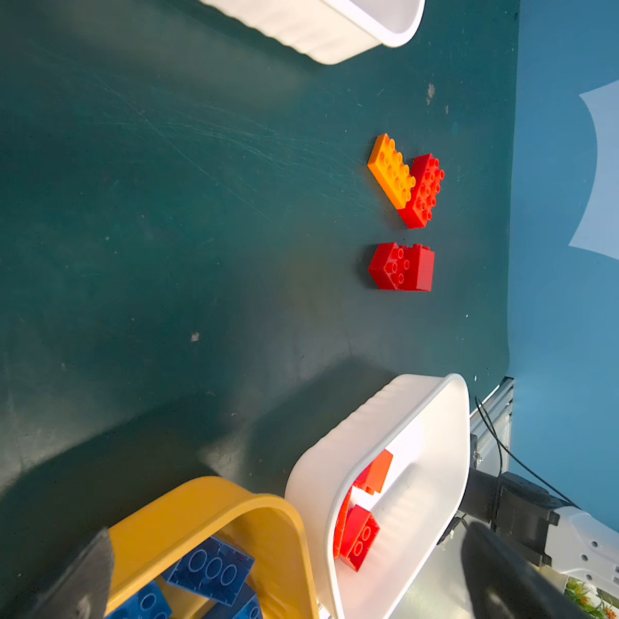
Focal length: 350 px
Operator: What is the small white tub seen at (x=328, y=29)'s position relative to the fingertips, in the tool frame, in cm?
Robot: 2.9 cm to the right, 15.0 cm up, 20.6 cm forward
